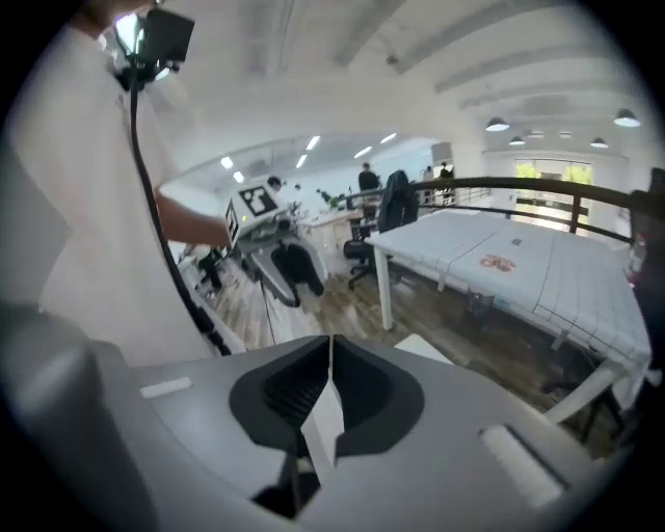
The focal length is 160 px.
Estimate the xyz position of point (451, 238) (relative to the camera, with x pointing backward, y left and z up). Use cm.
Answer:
(-64.9, -57.1, 11.0)

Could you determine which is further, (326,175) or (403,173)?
(326,175)

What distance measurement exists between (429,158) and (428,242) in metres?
4.798

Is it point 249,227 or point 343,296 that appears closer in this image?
point 249,227

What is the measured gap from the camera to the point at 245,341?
1.383 meters

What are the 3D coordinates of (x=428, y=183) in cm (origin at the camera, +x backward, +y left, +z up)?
(-127.5, -91.1, 74.4)

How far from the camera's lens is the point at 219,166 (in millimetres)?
3068

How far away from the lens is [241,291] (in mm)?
2518

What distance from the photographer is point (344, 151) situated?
12.500ft

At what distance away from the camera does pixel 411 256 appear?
637 millimetres

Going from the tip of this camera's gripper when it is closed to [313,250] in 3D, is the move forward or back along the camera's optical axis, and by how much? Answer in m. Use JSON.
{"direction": "forward", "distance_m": 0.162}

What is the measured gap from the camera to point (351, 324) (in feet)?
4.382

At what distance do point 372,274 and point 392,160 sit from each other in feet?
12.347

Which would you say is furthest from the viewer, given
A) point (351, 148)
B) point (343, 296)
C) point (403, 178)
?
point (351, 148)

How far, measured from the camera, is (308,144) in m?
3.551

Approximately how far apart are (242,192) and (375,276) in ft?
6.229

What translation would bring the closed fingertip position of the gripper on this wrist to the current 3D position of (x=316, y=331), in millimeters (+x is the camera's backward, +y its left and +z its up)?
(-1237, 145, -589)

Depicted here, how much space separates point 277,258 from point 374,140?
4987mm

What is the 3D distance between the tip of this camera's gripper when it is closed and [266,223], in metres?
0.194

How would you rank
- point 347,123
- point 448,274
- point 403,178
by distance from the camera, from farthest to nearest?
1. point 347,123
2. point 403,178
3. point 448,274

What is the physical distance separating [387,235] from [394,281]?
101.0 centimetres

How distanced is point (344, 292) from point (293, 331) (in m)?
0.734

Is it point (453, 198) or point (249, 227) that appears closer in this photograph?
point (249, 227)

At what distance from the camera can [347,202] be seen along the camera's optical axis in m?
2.838

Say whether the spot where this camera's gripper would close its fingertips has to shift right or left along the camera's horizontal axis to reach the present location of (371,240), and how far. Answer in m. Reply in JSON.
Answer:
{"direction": "right", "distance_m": 0.233}

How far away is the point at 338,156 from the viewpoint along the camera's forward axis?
3.843 metres

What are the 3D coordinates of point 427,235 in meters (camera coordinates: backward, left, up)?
(-0.761, -0.505, 0.138)
